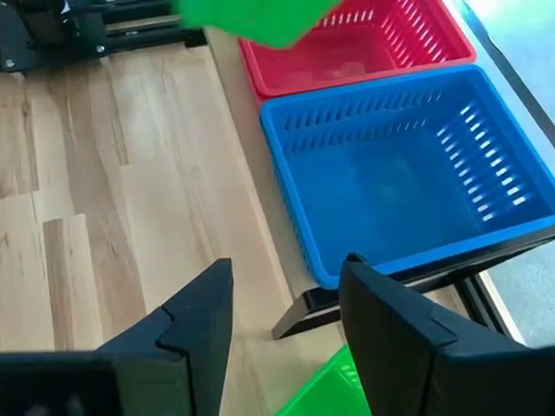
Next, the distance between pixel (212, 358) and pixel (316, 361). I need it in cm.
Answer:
32.4 cm
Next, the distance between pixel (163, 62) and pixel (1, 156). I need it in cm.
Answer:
23.1 cm
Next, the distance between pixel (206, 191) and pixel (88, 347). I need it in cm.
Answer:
20.0 cm
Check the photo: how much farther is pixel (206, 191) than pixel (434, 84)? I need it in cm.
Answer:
13.8 cm
